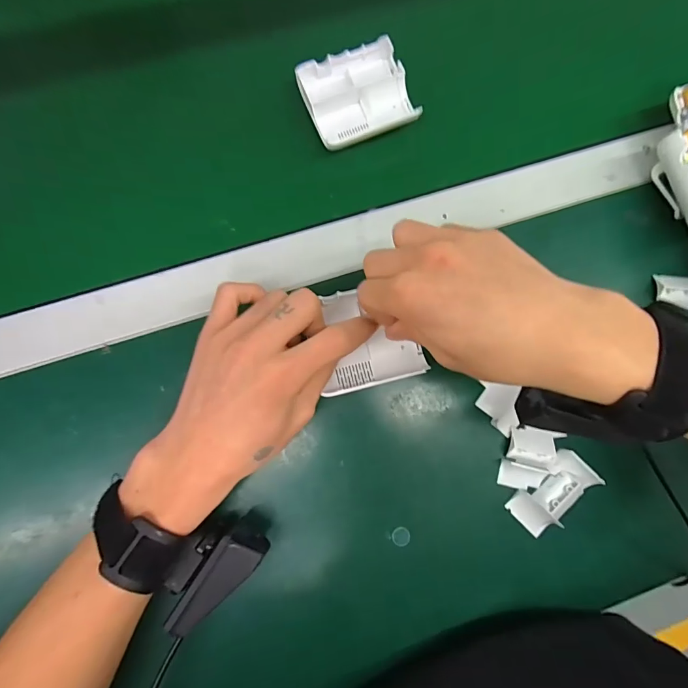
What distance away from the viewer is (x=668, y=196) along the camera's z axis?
0.30 metres

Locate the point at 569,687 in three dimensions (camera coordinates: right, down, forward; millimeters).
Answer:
(120, 181, 212)

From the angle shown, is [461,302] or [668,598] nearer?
[461,302]

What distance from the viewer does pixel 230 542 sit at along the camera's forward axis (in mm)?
256

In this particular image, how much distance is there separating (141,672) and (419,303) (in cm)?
28.6

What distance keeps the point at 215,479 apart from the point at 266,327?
93 millimetres

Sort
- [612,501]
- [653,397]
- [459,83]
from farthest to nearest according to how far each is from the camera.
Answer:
[459,83] → [612,501] → [653,397]

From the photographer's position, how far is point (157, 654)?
264 mm

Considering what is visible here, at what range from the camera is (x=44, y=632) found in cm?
22.6

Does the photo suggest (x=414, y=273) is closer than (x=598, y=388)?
No

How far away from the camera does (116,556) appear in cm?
23.2

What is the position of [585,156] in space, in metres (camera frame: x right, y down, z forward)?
(0.206, -0.159, 0.331)

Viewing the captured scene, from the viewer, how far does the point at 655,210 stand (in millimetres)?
316

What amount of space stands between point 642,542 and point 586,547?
4.4cm

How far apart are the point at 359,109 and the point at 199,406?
0.849 feet

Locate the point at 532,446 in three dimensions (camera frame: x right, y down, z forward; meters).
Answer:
(0.140, 0.075, 0.294)

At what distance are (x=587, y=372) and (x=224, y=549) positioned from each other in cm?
22.6

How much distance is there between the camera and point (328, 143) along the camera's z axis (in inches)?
12.56

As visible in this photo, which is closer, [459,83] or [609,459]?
[609,459]

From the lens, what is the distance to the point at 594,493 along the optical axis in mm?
296

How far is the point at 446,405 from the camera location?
308mm

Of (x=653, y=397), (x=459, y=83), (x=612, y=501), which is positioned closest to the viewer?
(x=653, y=397)

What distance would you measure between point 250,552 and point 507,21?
0.71 metres
